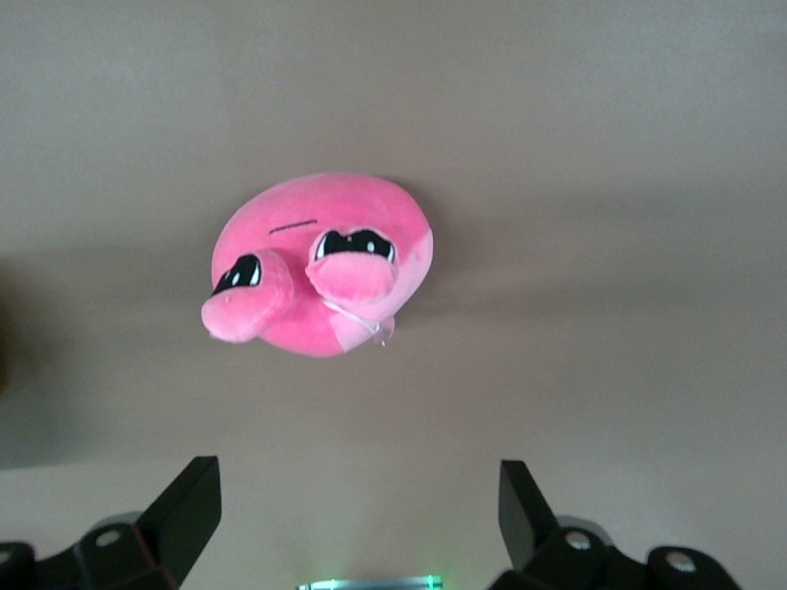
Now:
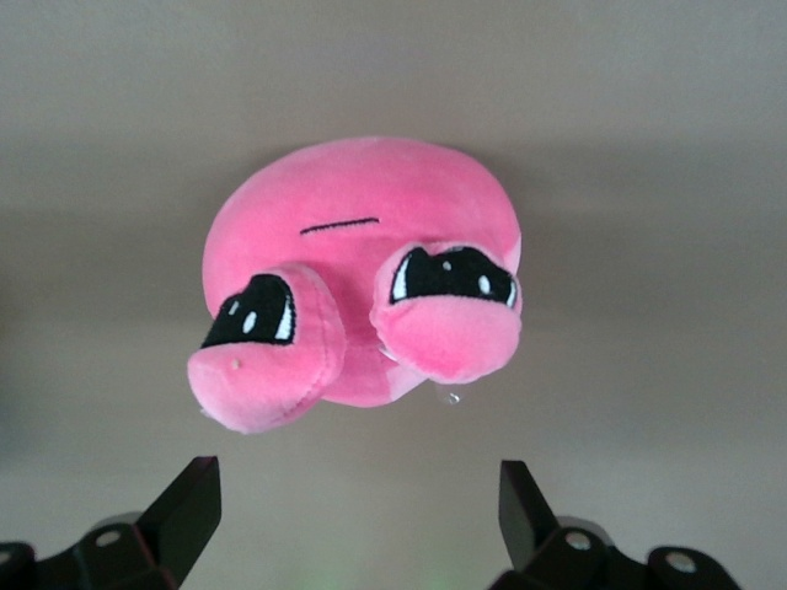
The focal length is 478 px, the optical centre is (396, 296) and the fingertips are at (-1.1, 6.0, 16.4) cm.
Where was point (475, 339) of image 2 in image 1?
[361, 274]
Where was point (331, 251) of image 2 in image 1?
[287, 241]
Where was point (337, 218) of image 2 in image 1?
[291, 222]
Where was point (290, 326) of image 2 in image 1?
[258, 277]
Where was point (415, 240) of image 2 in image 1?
[334, 228]
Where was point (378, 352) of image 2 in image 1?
[321, 304]
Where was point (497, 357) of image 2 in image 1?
[377, 285]
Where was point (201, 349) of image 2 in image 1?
[209, 299]
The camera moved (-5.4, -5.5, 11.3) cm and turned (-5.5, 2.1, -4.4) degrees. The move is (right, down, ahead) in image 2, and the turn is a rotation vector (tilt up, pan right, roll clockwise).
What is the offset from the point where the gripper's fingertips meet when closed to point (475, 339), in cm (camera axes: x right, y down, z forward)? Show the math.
Match in image 1: (361, 274)
Lens distortion: small
Corrected for the turn = (361, 274) rotated by (5.5, -2.1, 4.4) degrees = (347, 224)
Parallax in x = 347 − 475 = -128 px
Pixels from centre = 347 − 396 = -49 px
Depth = (focal length × move right − pixels from centre × move ahead) / parallax = (478 × (-5.4) − (-49) × 11.3) / (-128) = (-2581.2 − (-553.7)) / (-128) = -2027.5 / (-128) = 15.8 cm
Right of the camera = (x − centre x) × depth / focal length = (475 − 396) × 15.8 / 478 = 2.6 cm
Down from the camera = (y − centre y) × depth / focal length = (339 − 296) × 15.8 / 478 = 1.4 cm
From the fingertips = (right, down, depth) − fingertips = (2.6, 1.4, 15.8) − (-1.1, 6.0, 16.4) = (3.7, -4.6, -0.6) cm
Between the fingers? no
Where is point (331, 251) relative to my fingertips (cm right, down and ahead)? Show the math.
Match in image 1: (287, 241)
Lens distortion: small
Corrected for the turn = (287, 241) rotated by (5.5, -2.1, 4.4) degrees = (273, 184)
Parallax in y = 184 − 251 = -67 px
Pixels from centre = 184 − 296 = -112 px
Depth = (focal length × move down − pixels from centre × move ahead) / parallax = (478 × (-5.5) − (-112) × 11.3) / (-67) = (-2629 − (-1265.6)) / (-67) = -1363.4 / (-67) = 20.3 cm
Right of the camera = (x − centre x) × depth / focal length = (331 − 396) × 20.3 / 478 = -2.8 cm
Down from the camera = (y − centre y) × depth / focal length = (251 − 296) × 20.3 / 478 = -1.9 cm
From the fingertips = (right, down, depth) − fingertips = (-2.8, -1.9, 20.3) − (-1.1, 6.0, 16.4) = (-1.7, -7.9, 3.9) cm
Between the fingers? no
